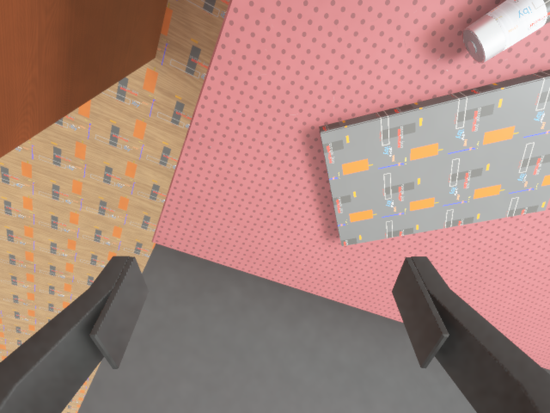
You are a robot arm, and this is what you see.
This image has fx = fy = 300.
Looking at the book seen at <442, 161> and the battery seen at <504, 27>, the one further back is the book.
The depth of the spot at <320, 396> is 62.4 cm.
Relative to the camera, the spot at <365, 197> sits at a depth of 35.0 cm.
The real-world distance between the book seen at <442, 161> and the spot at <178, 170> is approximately 29.7 cm.
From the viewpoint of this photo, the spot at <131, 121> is 108.5 cm away.
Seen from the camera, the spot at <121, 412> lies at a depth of 45.9 cm.
